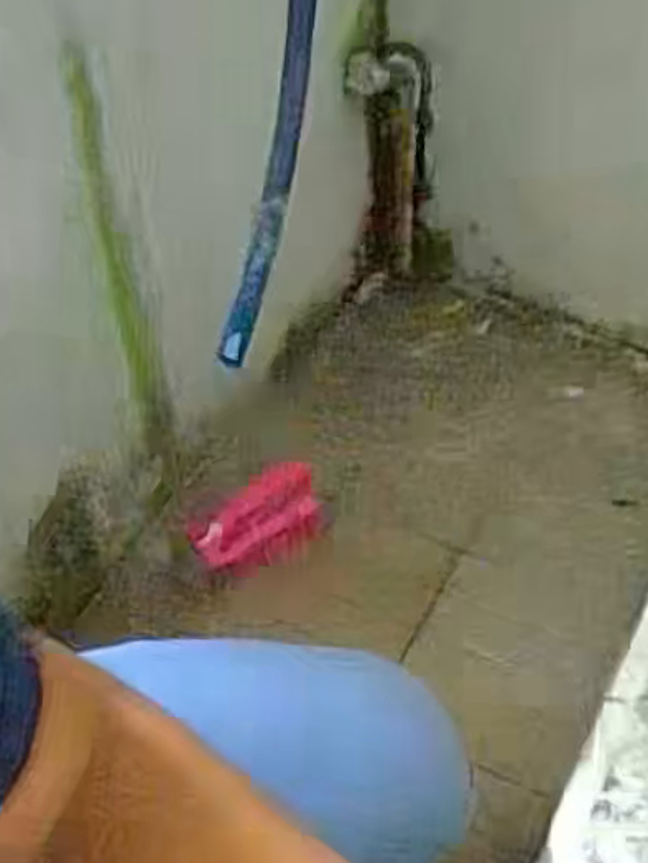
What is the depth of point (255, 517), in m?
0.93
